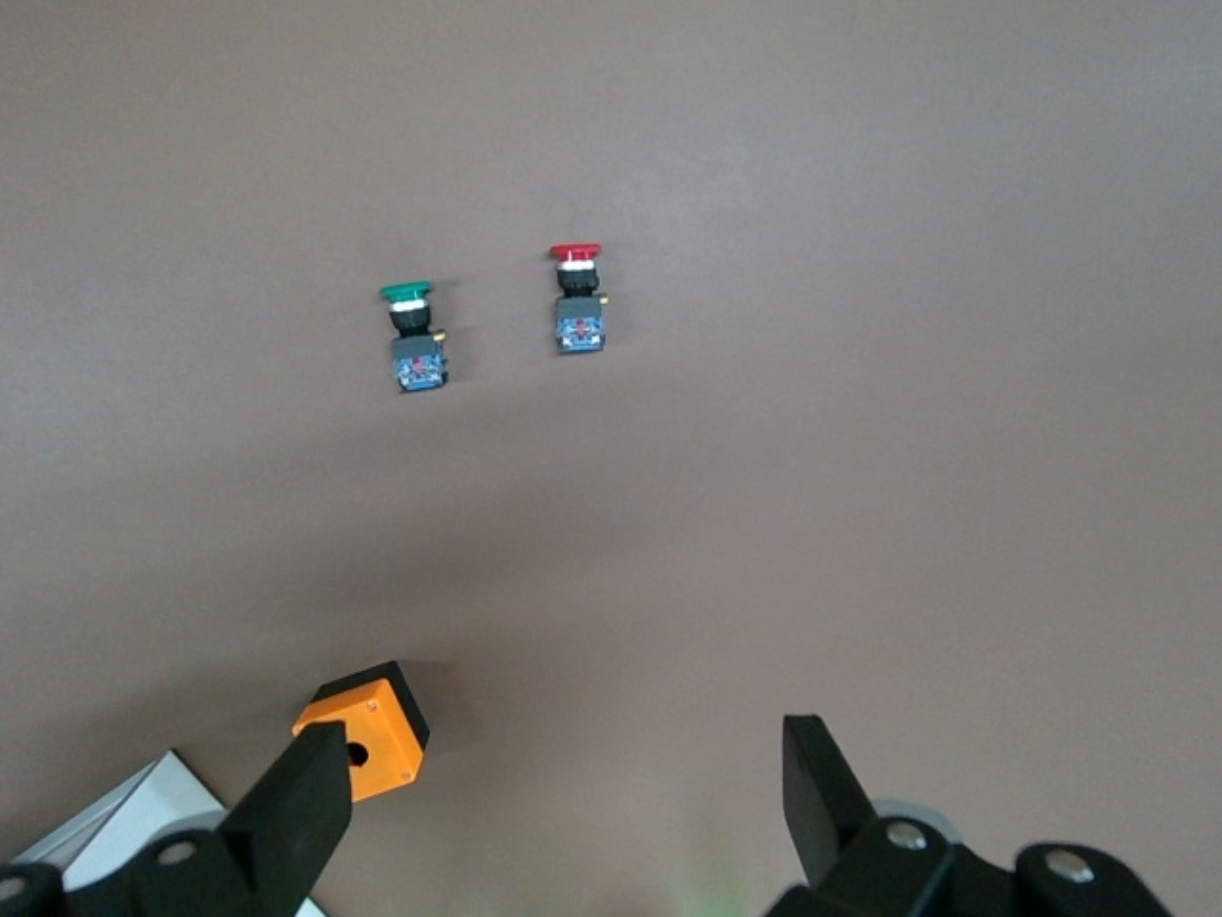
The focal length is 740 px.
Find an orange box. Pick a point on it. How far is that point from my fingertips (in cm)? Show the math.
Where the fingertips would meet: pixel (566, 730), depth ≈ 16.4 cm
Orange box: pixel (361, 730), depth ≈ 57.2 cm
Ahead = object depth - fingertip depth = 57.2 - 16.4 = 40.8 cm
Right of the fingertips ≈ -18.7 cm
Down from the fingertips ≈ 15.0 cm
Total distance = √(ahead² + right² + down²) = √(40.8² + (-18.7)² + 15.0²) = 47.3 cm
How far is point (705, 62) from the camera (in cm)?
53.5
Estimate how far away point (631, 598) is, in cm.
62.5
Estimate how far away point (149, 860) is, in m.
0.100
